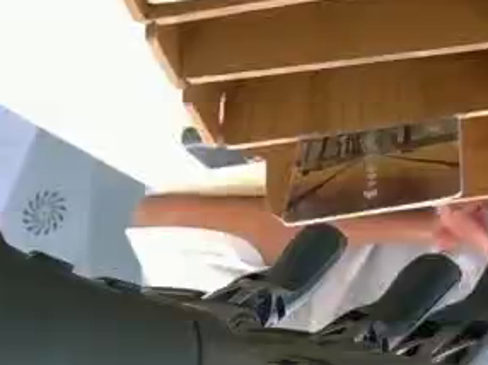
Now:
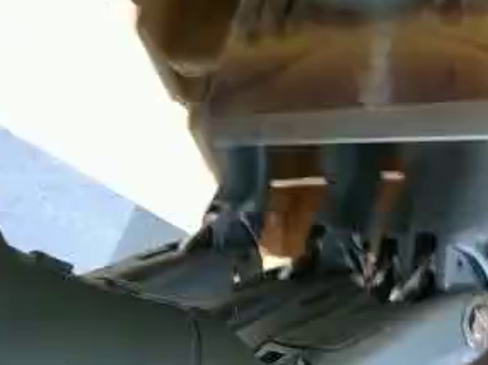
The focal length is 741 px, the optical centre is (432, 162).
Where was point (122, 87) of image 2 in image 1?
[50, 20]
